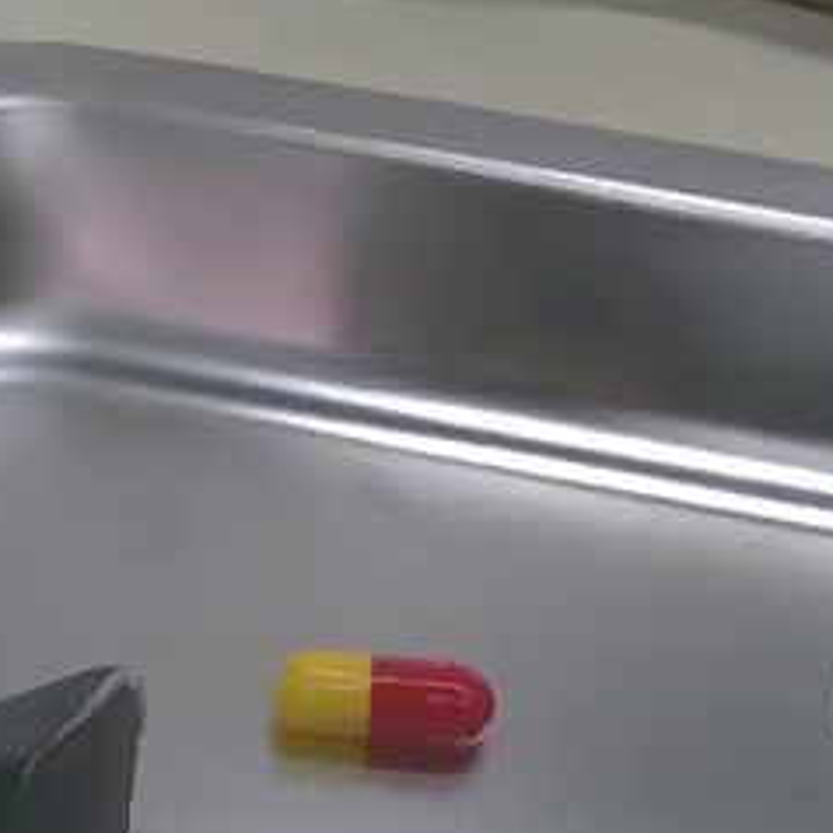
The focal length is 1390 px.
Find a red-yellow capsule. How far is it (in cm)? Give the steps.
Pixel: (383, 701)
Endpoints: (277, 694), (490, 712)
Apparent size = √((490 − 277)² + (712 − 694)²) = 214 px
Physical size ≈ 1.8 cm
Distance = focal length × physical size ÷ apparent size = 1390 × 1.8 ÷ 214 = 11.7 cm
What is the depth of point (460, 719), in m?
0.118
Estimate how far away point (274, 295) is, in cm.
14.6
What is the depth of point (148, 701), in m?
0.122
